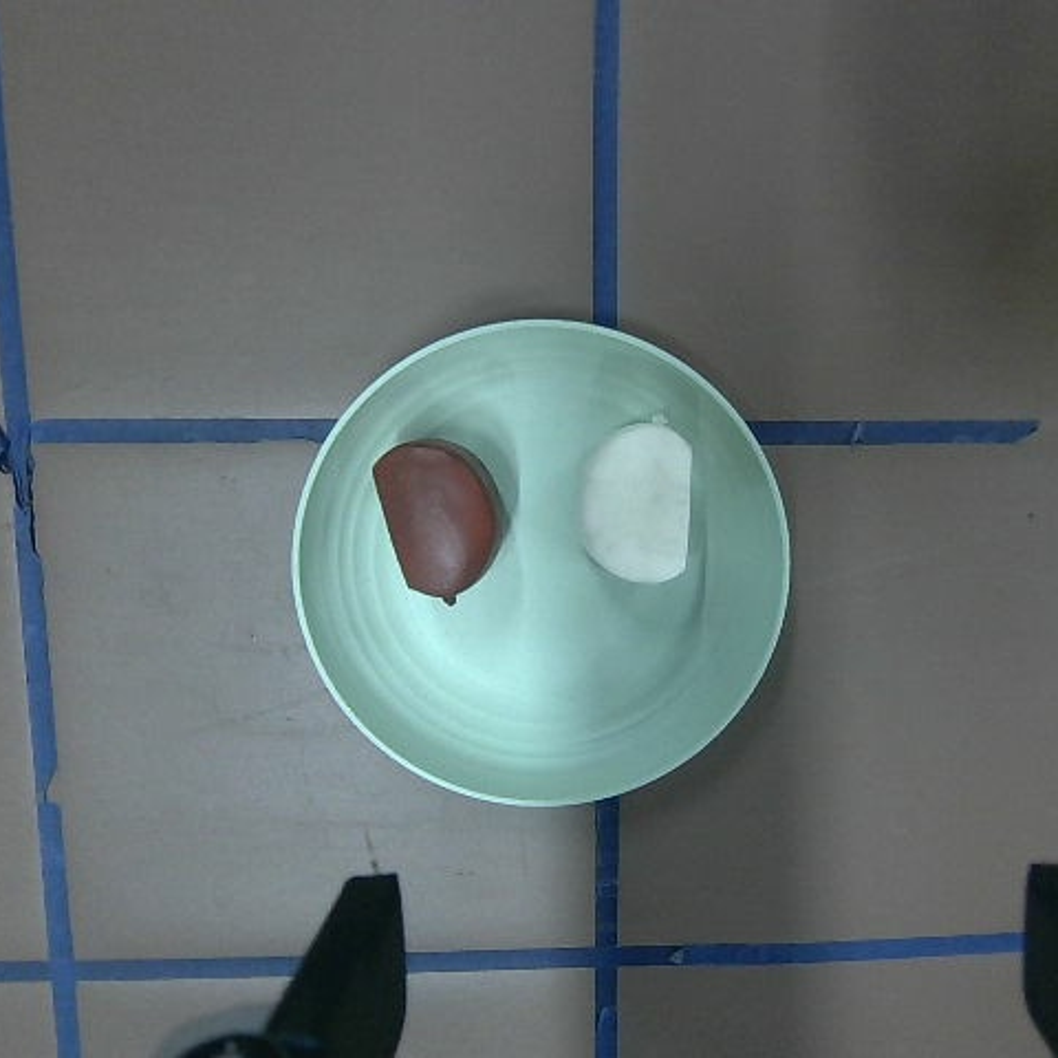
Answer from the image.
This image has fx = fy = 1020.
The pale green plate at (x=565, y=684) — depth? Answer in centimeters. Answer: It's about 44.4 cm away.
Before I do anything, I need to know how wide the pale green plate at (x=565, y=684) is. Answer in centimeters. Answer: Around 19.9 cm, I'd say.
